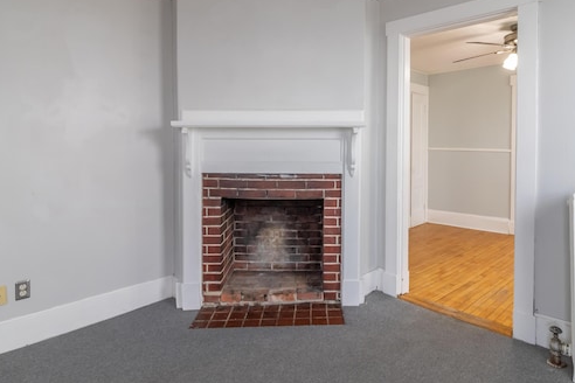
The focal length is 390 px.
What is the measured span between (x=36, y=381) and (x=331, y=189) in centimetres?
209

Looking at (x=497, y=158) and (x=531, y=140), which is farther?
(x=497, y=158)

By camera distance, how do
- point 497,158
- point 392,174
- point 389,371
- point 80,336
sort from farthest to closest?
point 497,158 > point 392,174 > point 80,336 > point 389,371

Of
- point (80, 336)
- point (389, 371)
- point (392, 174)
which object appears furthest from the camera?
point (392, 174)

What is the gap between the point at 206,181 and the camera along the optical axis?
289 cm

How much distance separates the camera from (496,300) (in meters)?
3.06

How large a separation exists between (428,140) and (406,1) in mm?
3638

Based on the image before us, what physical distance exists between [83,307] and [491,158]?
532 cm

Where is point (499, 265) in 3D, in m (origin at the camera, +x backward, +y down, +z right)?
(-3.94, 0.75, 2.17)

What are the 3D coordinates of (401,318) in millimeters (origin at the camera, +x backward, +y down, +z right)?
(-2751, 893, 806)

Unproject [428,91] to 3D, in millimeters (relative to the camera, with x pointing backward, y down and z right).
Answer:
(-6058, -1597, 2246)

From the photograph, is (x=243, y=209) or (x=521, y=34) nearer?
(x=521, y=34)

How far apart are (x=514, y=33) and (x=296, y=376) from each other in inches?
143

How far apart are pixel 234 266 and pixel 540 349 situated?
230 cm

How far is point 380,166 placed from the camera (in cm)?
315

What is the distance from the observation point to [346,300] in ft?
9.69

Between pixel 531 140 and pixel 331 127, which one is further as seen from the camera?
pixel 331 127

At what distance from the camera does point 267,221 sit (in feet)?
11.1

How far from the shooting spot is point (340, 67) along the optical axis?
2829 millimetres

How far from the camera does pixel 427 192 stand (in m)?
6.24

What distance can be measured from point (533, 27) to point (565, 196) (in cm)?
102

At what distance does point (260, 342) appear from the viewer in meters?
2.42

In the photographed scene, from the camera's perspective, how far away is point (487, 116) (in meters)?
5.47
